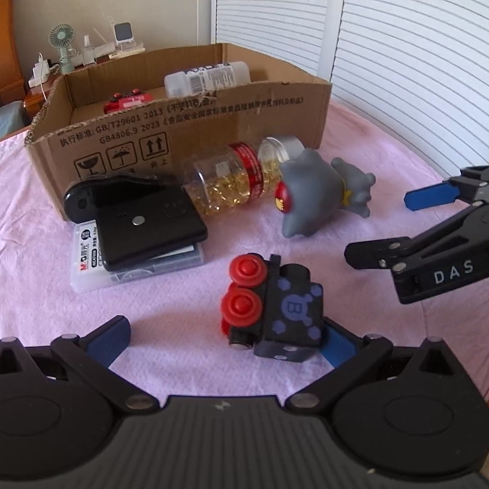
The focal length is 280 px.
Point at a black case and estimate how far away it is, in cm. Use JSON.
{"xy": [159, 223], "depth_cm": 17.3}
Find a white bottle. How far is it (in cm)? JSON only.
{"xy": [205, 78], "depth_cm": 25.4}
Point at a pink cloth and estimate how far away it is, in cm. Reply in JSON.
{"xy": [0, 282], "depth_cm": 16.5}
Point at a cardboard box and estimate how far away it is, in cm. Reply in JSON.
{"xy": [73, 143], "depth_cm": 15.6}
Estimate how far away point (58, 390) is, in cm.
5.7
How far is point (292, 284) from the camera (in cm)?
13.7
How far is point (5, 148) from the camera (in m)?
0.296
